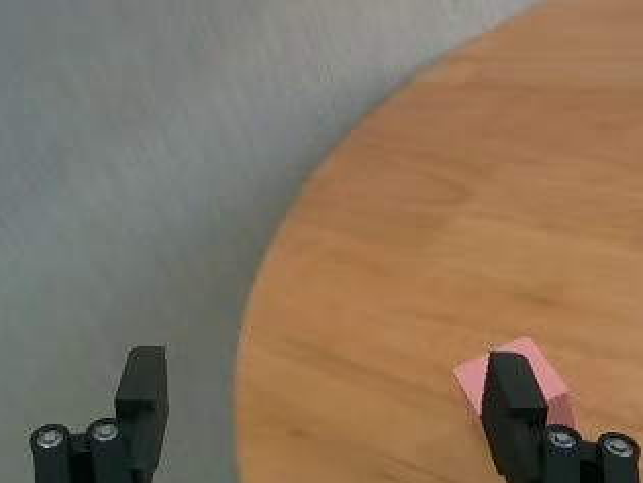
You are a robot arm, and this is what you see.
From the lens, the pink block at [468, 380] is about 29.4cm away.
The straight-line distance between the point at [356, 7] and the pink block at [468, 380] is 31.0cm.
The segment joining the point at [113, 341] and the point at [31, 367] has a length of 5.8cm.
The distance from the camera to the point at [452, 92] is 51.8cm.
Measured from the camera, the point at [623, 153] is 41.3cm away.
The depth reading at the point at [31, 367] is 55.5cm.
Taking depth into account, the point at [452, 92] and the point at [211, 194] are 17.5cm apart.
